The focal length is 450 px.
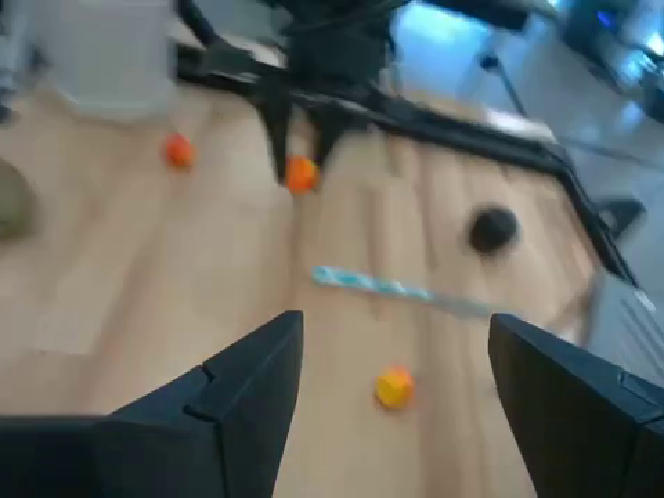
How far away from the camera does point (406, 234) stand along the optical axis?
0.51 m

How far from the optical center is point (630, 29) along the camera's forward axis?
13.751ft

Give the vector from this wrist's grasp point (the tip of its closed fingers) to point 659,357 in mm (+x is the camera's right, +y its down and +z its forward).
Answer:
(173, 44, 138)

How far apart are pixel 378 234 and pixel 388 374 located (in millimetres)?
184

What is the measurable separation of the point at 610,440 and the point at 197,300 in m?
0.36

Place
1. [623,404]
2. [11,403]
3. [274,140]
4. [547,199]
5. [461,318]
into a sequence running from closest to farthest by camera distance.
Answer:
1. [623,404]
2. [11,403]
3. [274,140]
4. [461,318]
5. [547,199]

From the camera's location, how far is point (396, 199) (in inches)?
21.52

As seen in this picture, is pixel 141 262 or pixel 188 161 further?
pixel 188 161

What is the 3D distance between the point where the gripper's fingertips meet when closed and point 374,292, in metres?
0.33

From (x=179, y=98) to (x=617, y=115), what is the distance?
3.99 metres

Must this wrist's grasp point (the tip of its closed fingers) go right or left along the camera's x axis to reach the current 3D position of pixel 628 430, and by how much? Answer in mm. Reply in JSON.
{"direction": "right", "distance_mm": 21}

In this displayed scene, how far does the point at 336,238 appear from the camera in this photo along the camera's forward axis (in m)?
0.47

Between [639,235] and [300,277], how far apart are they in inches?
100.40

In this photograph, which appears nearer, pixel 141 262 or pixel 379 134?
pixel 141 262

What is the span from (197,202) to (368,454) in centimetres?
29.0

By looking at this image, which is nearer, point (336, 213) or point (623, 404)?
point (623, 404)

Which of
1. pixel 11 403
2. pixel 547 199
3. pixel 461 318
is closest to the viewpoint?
pixel 11 403

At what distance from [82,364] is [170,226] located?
0.15 m

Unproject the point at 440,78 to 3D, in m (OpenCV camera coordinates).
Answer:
(0.687, -1.074, 2.775)

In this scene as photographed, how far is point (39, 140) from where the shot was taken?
47.4 centimetres

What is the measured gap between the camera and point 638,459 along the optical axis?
0.05m

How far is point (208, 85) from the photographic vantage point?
622 mm

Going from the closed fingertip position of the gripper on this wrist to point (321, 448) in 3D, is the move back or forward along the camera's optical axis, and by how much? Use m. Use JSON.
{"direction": "forward", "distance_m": 0.214}

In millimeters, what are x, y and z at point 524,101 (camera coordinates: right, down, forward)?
(1449, -1104, 3256)

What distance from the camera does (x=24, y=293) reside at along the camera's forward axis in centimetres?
35.4

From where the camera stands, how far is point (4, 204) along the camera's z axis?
14.42 inches

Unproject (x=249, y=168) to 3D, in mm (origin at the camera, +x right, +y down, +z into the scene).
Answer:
(-93, -93, 522)
